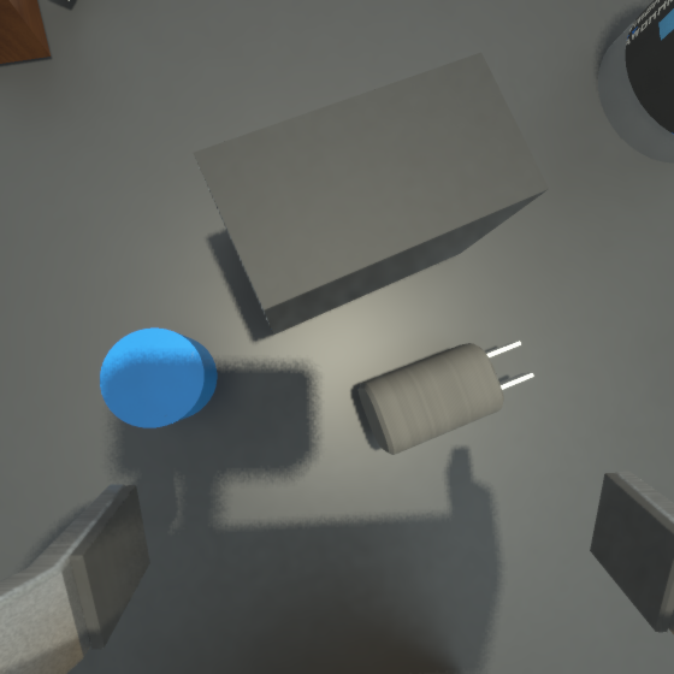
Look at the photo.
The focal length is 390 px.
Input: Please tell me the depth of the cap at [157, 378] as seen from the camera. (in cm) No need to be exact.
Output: 12
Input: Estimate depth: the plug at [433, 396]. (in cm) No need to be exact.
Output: 13
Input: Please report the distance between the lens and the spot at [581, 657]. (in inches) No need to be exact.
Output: 6
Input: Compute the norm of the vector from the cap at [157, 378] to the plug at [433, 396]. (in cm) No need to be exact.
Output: 9
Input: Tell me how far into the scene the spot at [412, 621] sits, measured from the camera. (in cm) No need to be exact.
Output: 15
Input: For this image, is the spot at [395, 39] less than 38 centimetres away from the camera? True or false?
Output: True
